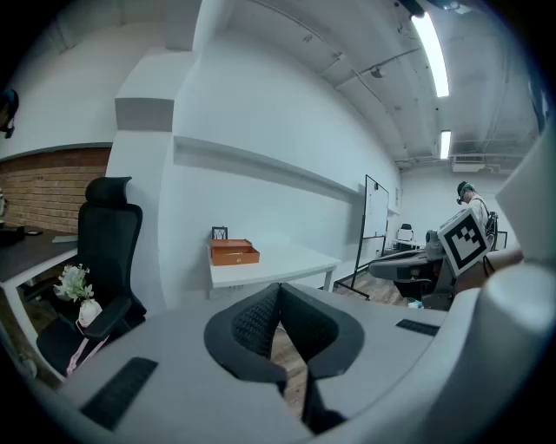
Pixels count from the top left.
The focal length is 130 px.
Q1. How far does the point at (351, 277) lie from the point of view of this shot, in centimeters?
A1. about 235.0 cm

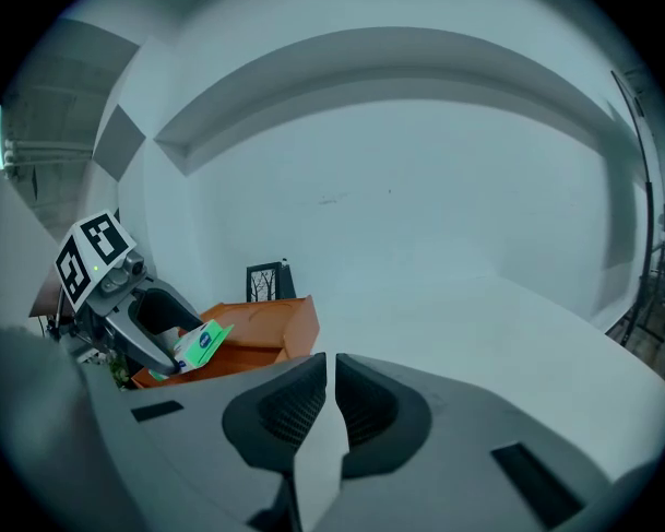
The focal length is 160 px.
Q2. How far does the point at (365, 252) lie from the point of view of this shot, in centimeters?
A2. about 49.5 cm

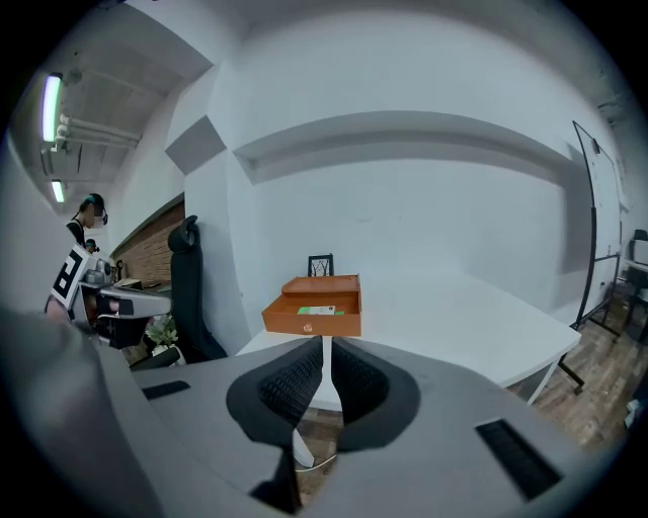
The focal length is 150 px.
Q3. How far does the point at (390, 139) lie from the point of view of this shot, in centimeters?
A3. about 64.3 cm

